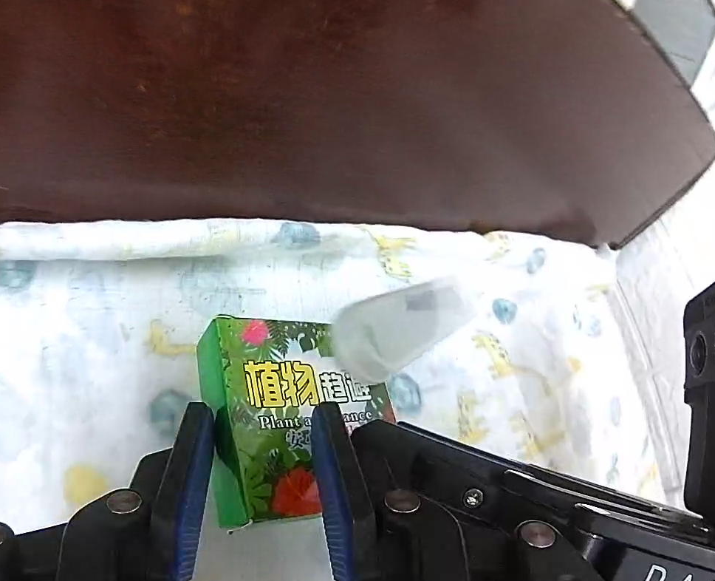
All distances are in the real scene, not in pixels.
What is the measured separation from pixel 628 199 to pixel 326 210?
0.746 feet

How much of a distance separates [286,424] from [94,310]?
0.272ft

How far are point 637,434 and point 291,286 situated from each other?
0.960ft

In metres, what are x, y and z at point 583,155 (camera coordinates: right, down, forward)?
(0.117, -0.066, 0.204)

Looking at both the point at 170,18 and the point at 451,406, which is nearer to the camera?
the point at 170,18

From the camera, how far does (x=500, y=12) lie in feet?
0.38

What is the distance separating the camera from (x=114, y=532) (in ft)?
0.20

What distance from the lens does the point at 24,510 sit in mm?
102

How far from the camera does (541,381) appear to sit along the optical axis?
25.3 cm

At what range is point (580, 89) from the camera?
0.16 meters

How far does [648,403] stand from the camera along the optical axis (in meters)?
0.36

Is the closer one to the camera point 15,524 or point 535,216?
point 15,524

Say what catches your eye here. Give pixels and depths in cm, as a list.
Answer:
- glossy printed cardboard box (269, 422): 12.2 cm

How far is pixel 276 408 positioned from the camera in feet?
0.41

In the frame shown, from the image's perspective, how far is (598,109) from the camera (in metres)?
0.17

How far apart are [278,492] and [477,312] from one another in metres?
0.17

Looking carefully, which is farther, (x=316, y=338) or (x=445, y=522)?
(x=316, y=338)

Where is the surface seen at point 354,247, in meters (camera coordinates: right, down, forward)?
(-0.001, -0.019, 0.202)
